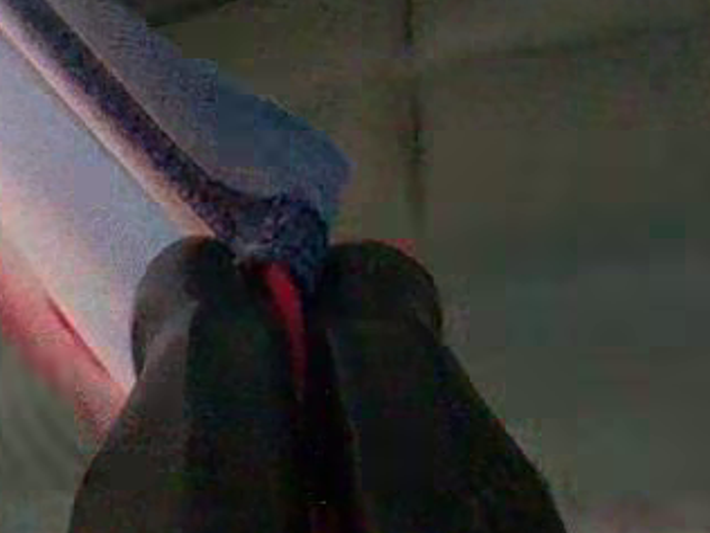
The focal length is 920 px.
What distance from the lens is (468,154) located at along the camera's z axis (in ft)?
1.84

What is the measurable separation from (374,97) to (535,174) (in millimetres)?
162

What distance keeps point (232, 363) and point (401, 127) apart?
1.792ft

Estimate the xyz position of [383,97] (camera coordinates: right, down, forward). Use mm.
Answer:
(19, -119, 647)

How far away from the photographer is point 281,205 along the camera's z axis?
0.305 ft

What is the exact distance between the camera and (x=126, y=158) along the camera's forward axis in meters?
0.10

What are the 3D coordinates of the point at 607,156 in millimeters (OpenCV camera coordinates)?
(138, -61, 521)

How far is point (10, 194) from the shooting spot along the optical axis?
4.05 inches

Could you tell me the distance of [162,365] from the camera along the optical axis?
7.1 centimetres

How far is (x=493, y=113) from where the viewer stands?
58.2 cm

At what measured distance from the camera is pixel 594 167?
0.52 metres

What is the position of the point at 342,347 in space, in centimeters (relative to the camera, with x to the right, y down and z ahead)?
(-0.1, 0.7, 7.6)

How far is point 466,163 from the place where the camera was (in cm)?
55.6

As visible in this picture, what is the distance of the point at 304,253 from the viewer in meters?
0.09
